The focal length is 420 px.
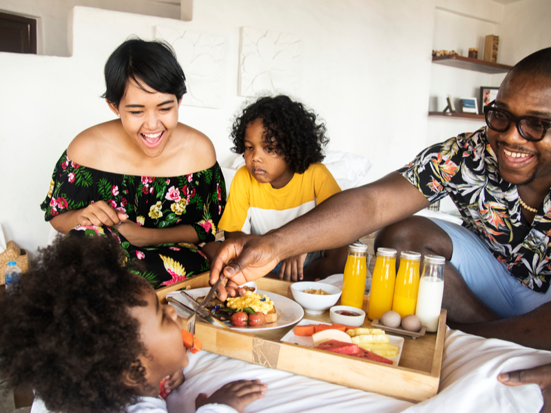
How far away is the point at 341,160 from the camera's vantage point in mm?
3548

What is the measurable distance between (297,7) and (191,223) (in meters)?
2.45

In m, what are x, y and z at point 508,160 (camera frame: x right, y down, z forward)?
(0.83, -0.16, 1.53)

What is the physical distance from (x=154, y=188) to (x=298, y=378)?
1.41 meters

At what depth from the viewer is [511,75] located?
1499 millimetres

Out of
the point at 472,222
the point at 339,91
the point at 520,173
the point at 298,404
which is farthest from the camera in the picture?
the point at 339,91

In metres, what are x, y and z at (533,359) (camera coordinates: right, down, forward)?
(0.64, 0.38, 1.08)

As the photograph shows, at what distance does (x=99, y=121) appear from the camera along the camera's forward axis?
2973mm

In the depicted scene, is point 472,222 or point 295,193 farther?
point 295,193

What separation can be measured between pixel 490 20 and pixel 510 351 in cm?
562

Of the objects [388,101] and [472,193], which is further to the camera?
[388,101]

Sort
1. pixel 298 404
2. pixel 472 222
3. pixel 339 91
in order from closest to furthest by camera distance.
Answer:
pixel 298 404 → pixel 472 222 → pixel 339 91

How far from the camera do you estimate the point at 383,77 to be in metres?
4.43

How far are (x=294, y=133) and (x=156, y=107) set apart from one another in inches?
33.7

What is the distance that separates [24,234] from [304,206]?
6.20 feet

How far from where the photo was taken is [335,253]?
7.19 ft

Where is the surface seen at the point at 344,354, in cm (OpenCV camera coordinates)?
(17, 36, 104)

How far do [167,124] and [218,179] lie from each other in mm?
492

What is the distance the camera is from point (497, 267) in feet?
5.93

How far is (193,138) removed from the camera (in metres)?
2.32

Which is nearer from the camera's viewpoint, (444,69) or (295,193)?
(295,193)

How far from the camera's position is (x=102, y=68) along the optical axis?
9.51 feet

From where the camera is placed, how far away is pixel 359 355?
106 cm
